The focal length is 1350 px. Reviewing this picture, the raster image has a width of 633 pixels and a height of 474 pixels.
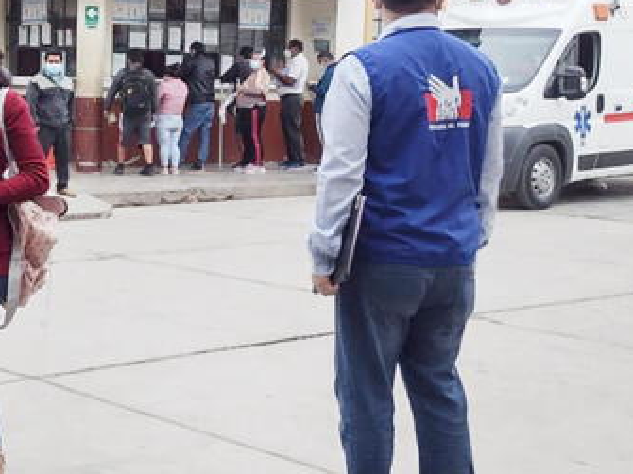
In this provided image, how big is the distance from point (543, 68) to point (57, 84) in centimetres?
558

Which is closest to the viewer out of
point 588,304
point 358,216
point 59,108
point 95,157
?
point 358,216

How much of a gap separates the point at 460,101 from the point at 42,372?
3493 mm

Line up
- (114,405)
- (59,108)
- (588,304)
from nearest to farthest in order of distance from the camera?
(114,405), (588,304), (59,108)

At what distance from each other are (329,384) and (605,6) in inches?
416

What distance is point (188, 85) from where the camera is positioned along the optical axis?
18.1m

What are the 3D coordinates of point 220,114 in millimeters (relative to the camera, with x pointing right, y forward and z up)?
(-1371, 19100, 1747)

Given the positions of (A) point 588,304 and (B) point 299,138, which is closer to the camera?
(A) point 588,304

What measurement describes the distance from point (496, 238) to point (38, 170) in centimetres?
871

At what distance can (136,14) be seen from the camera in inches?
721

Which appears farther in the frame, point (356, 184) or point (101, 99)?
point (101, 99)

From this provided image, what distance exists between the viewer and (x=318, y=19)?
66.5ft

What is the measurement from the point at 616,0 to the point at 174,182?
5.83 metres

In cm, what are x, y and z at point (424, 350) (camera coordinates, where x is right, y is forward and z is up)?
(33, 420, -35)

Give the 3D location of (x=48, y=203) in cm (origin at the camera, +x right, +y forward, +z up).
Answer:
(-95, 474, 12)

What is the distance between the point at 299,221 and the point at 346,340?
10070mm

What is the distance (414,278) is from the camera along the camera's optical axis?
13.1 feet

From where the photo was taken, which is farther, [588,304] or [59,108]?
[59,108]

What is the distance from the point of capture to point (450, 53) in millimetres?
4108

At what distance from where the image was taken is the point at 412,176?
404 centimetres

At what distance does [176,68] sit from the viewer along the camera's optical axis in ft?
59.0

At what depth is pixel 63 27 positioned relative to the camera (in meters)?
18.3

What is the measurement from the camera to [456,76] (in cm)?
410
